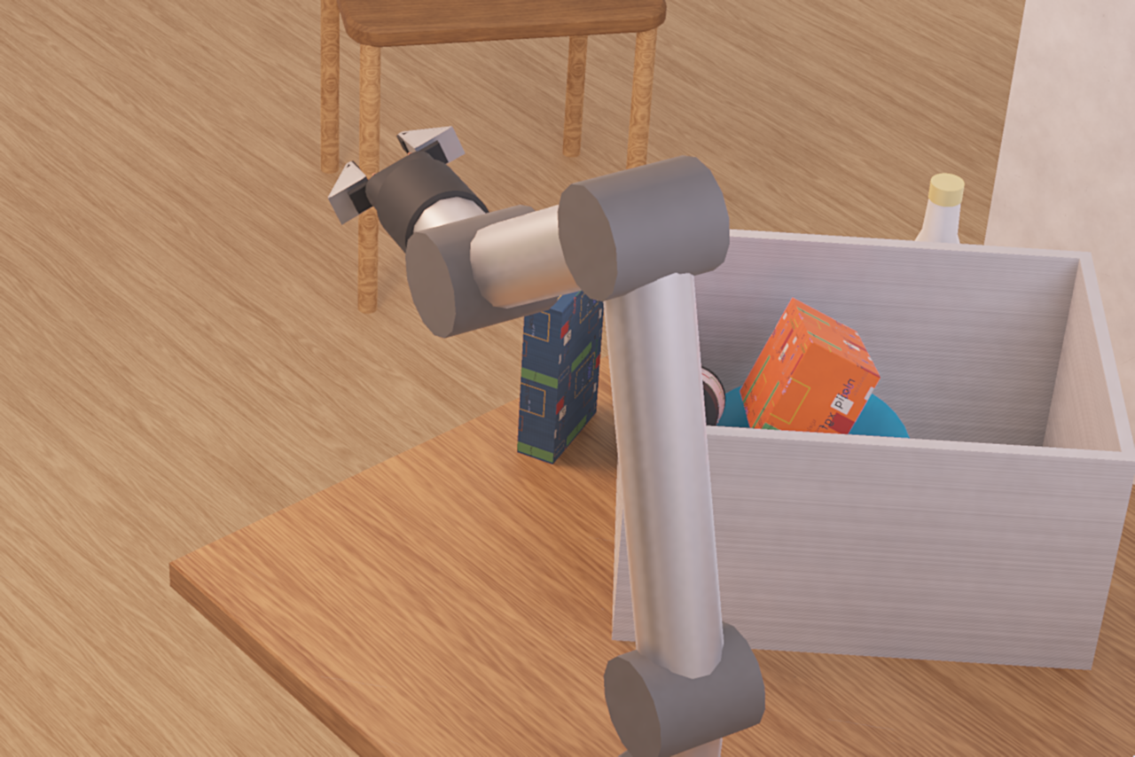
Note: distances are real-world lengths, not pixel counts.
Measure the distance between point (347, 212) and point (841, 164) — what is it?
212.6cm

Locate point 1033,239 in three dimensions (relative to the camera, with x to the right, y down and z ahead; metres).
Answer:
(0.502, -0.149, 2.911)

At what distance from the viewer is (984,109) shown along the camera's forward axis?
4.408 meters

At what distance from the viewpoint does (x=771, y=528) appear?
217.6 cm

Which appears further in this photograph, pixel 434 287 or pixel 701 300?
pixel 701 300

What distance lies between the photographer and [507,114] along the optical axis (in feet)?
14.153

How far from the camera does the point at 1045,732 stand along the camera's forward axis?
218.8cm

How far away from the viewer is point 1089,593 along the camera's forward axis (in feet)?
7.231

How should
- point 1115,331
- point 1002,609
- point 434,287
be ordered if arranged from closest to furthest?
point 434,287, point 1002,609, point 1115,331

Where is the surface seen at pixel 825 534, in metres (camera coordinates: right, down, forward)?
(0.208, 0.126, 2.177)

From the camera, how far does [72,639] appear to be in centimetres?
325.7

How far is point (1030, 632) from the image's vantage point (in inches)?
87.82

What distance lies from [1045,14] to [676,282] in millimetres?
1051

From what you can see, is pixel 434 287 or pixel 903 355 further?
pixel 903 355

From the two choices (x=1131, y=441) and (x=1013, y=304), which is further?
(x=1013, y=304)

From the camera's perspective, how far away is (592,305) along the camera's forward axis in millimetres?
2406

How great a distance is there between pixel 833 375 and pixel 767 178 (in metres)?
2.054

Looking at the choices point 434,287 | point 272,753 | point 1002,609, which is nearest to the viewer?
point 434,287

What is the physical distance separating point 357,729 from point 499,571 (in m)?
0.228

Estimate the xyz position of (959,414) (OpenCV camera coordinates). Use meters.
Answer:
(0.357, 0.033, 2.460)

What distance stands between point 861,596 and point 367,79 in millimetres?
1604

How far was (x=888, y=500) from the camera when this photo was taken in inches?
84.82

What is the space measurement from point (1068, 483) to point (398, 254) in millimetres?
1960
